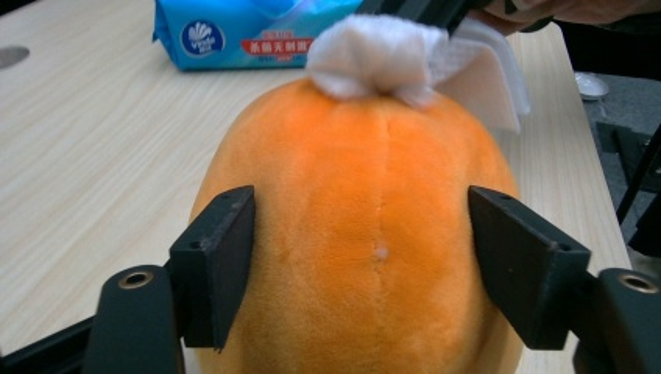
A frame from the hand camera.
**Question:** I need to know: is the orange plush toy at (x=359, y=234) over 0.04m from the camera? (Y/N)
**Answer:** Y

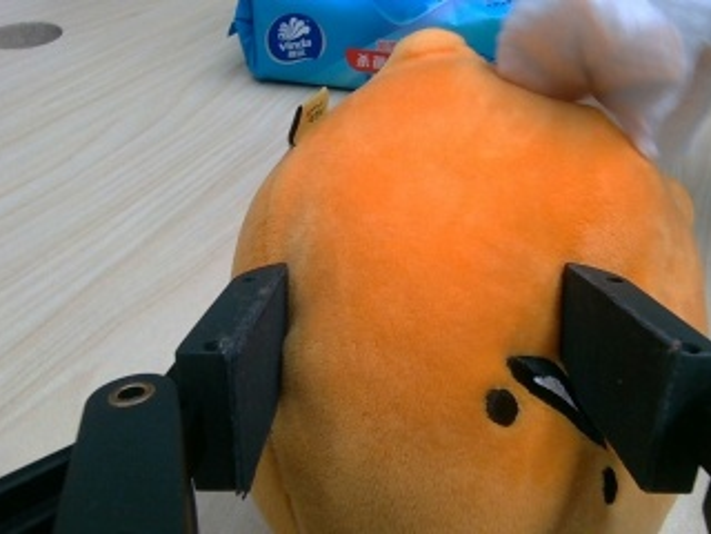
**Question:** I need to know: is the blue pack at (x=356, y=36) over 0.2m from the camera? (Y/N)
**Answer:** Y

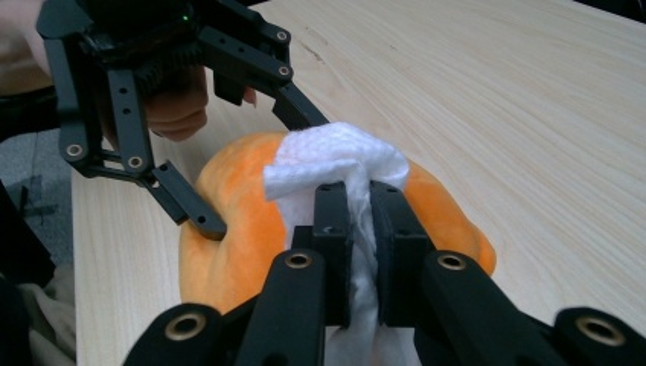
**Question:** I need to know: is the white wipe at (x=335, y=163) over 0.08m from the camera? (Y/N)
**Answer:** Y

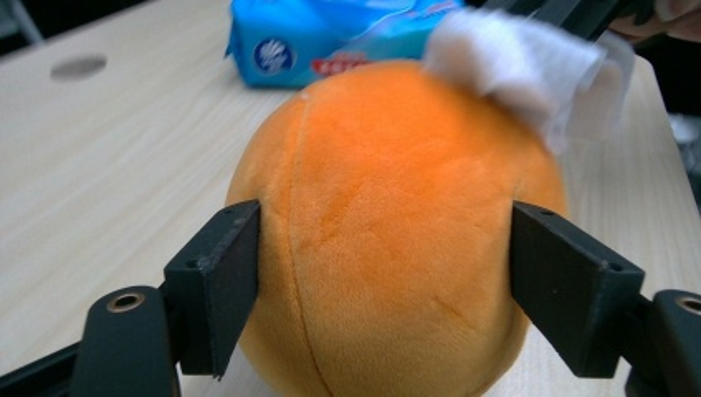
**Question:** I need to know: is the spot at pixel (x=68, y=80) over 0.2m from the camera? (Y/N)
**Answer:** Y

